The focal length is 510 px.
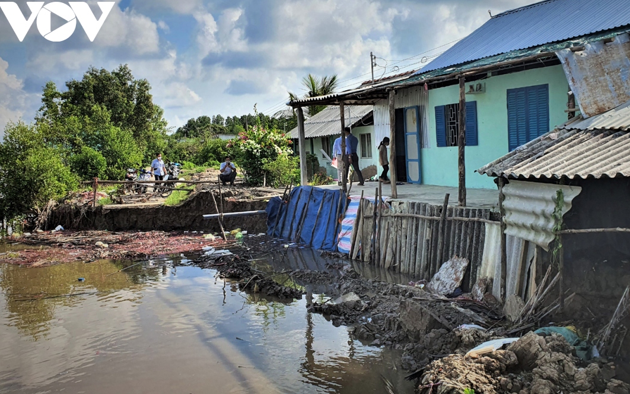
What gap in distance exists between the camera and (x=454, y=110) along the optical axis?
1336cm

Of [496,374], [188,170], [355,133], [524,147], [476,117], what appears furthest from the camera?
[188,170]

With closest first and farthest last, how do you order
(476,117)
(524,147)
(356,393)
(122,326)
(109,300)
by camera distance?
1. (356,393)
2. (524,147)
3. (122,326)
4. (109,300)
5. (476,117)

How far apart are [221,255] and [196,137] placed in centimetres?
3547

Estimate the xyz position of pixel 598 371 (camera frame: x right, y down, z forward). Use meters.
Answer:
(2.77, 1.70, 4.92)

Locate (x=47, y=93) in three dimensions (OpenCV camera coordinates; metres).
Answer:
(-16.64, -6.44, 32.24)

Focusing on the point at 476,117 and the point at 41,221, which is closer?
the point at 476,117

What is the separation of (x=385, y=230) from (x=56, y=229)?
1344 centimetres

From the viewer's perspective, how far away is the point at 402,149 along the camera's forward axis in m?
16.1

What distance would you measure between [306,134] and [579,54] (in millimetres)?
20403

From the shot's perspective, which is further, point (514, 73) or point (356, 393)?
point (514, 73)

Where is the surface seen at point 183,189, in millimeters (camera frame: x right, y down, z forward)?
(-4658, -263, 18259)

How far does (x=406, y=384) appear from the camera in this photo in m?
6.24

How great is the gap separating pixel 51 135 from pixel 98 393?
2041 cm

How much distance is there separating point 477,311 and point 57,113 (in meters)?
30.9

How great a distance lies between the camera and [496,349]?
225 inches

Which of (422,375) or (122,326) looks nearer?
(422,375)

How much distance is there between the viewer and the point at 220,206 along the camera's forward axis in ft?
56.6

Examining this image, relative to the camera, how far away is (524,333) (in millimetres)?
6515

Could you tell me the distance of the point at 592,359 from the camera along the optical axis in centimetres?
550

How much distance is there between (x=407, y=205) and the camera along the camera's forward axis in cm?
1066

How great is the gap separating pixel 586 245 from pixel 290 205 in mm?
9978

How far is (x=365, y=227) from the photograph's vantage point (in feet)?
39.4
